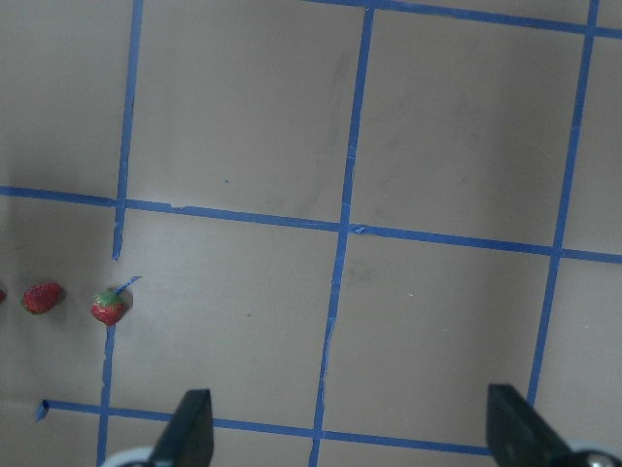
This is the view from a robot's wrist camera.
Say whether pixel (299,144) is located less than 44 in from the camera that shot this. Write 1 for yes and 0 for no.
1

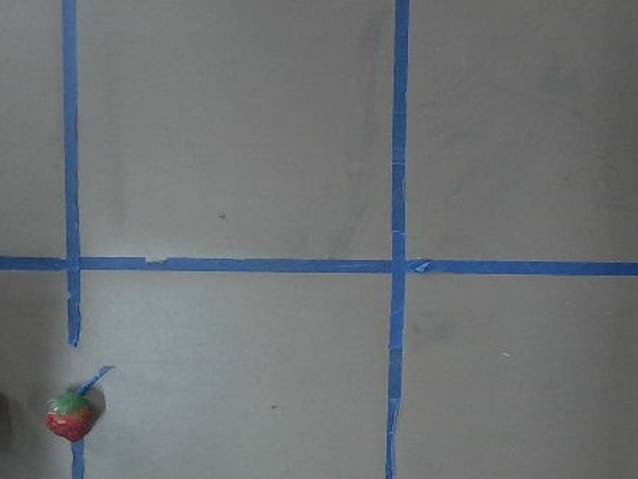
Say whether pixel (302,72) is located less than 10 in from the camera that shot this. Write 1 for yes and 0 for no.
0

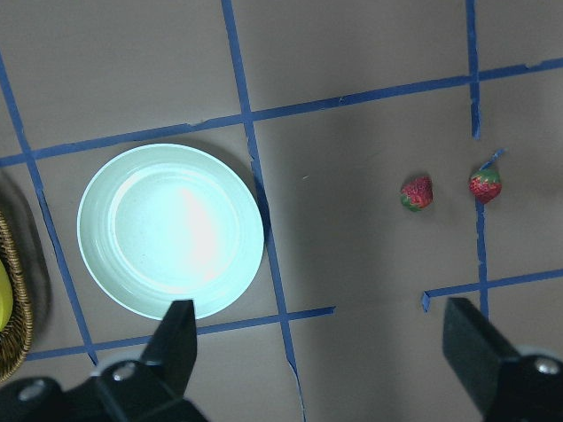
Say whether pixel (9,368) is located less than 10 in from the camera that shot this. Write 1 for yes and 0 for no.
0

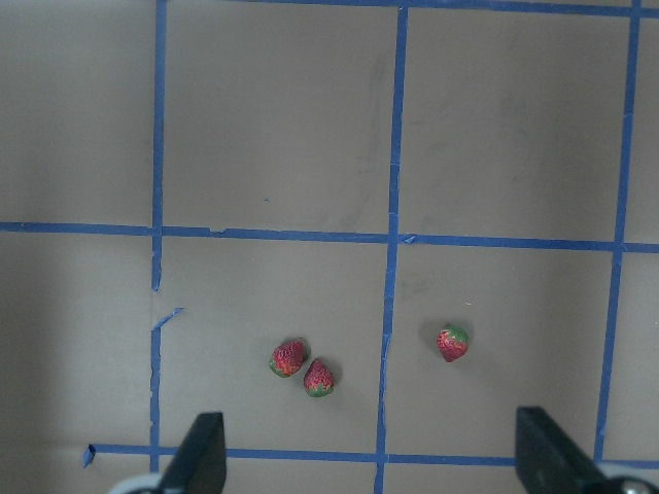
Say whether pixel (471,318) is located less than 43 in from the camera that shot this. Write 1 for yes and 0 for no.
1

